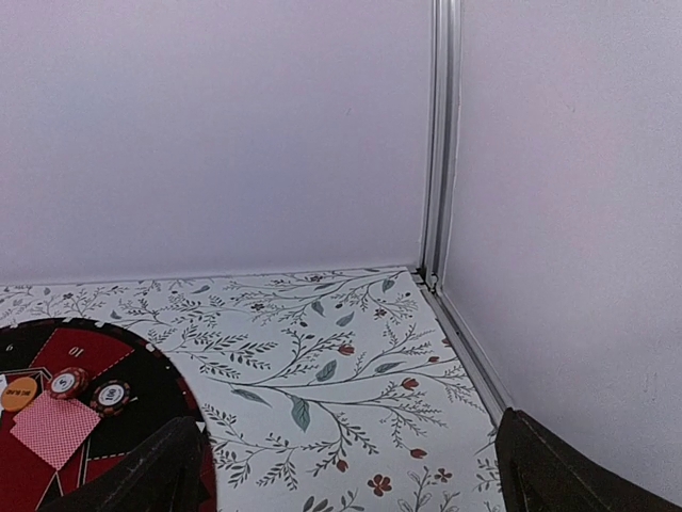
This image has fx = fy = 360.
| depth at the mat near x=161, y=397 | 10.9 in |
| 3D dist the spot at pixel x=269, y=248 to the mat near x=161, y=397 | 10.4 in |
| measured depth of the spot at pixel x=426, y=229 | 19.9 in |
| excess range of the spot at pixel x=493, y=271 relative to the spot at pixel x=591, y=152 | 6.3 in |
